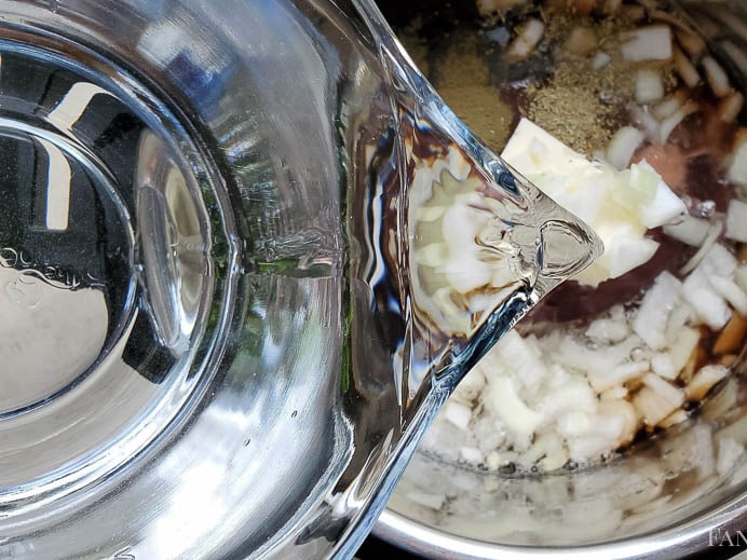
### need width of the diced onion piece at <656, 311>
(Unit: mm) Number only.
10

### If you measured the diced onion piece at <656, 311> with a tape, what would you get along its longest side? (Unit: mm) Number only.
26

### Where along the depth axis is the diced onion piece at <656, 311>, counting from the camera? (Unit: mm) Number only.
415

